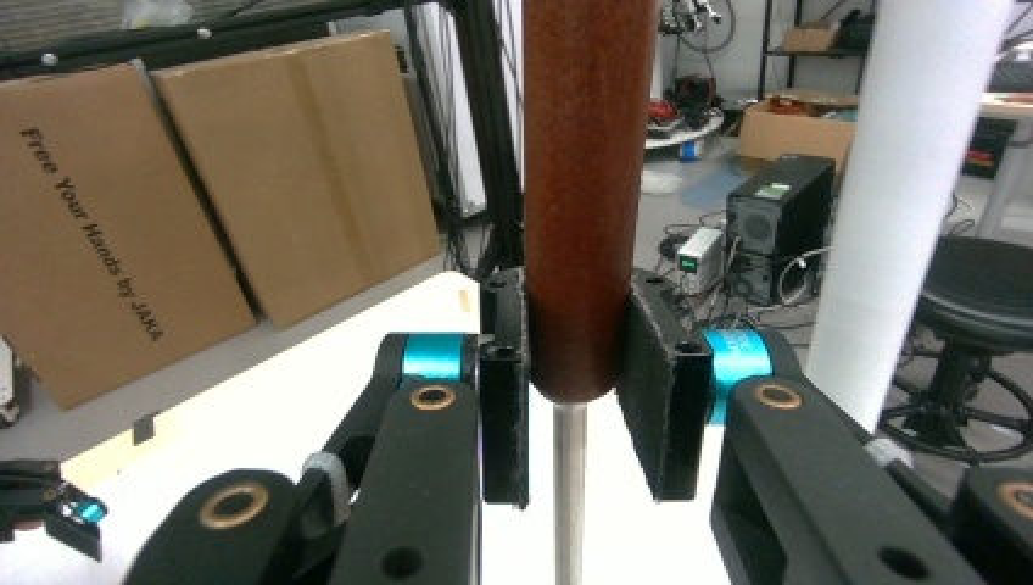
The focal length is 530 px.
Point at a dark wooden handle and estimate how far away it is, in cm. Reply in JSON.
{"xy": [585, 37], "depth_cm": 7.2}
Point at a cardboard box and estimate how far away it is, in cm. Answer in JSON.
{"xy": [120, 291], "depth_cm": 165.0}
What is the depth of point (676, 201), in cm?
245.4
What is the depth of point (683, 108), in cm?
304.1
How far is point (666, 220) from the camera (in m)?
2.315
